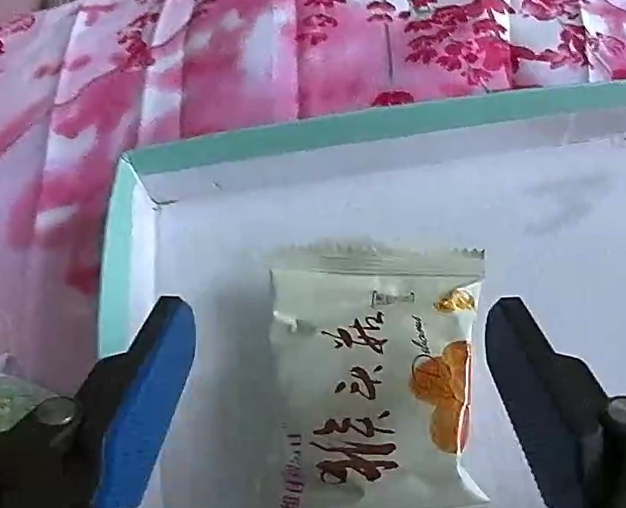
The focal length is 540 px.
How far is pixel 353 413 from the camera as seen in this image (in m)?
0.14

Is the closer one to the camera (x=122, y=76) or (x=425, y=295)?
(x=425, y=295)

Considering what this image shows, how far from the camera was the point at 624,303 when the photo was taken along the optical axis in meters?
0.16

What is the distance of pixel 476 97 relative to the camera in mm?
172

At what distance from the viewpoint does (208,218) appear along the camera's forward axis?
19.0 cm

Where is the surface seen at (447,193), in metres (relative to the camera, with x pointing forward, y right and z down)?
(0.187, 0.048, -0.021)

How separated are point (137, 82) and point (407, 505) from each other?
0.21 meters

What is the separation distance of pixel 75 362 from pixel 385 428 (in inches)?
4.23

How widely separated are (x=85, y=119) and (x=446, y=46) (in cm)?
16.6

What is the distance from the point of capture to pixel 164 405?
3.47 inches

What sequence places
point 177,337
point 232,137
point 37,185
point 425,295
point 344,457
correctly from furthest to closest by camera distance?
1. point 37,185
2. point 232,137
3. point 425,295
4. point 344,457
5. point 177,337

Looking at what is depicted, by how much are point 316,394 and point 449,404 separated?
35 millimetres

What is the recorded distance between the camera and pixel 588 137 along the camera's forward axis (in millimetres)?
191

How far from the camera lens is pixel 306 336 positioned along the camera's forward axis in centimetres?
15.1

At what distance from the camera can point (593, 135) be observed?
0.624 feet

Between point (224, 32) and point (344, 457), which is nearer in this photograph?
point (344, 457)

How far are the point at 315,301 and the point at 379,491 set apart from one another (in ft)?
0.19

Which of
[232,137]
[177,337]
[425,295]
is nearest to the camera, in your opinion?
[177,337]

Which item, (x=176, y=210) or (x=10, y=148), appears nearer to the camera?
(x=176, y=210)

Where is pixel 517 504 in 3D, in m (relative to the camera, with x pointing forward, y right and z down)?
(0.137, 0.058, 0.076)

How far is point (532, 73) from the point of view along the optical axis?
211mm

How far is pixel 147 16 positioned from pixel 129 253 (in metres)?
0.16

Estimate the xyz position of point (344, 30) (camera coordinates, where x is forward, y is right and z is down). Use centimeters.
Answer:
(23.1, 1.4, -10.3)
